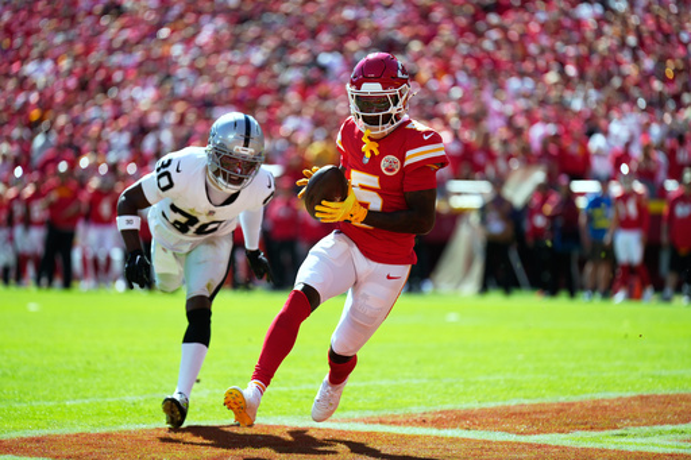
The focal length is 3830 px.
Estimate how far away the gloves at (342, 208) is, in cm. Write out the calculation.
Endpoints: (314, 209), (367, 209)
True size ≈ 21.4 cm
Size in pixels = 367 − 314 = 53 px
Distance = focal length × true size ÷ size in pixels = 3830 × 21.4 ÷ 53 = 1546.5 cm
